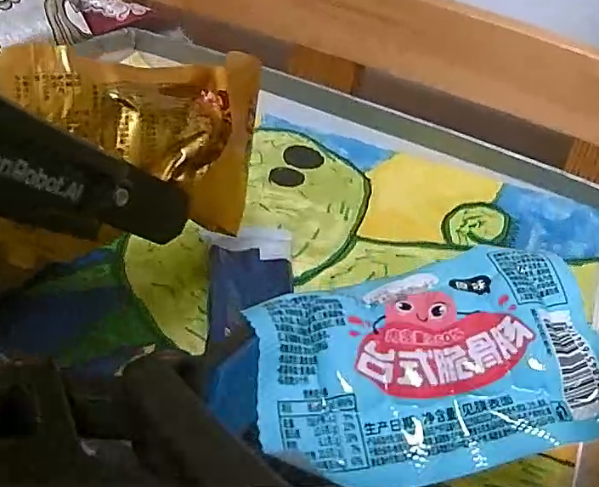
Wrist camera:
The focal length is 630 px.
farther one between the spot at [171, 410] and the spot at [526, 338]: the spot at [526, 338]
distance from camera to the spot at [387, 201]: 34 cm
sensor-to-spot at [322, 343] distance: 13 cm
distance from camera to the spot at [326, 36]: 39 cm
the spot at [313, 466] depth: 12 cm
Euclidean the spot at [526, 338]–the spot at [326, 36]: 30 cm
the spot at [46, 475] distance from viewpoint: 6 cm
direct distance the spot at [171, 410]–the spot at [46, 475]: 2 cm
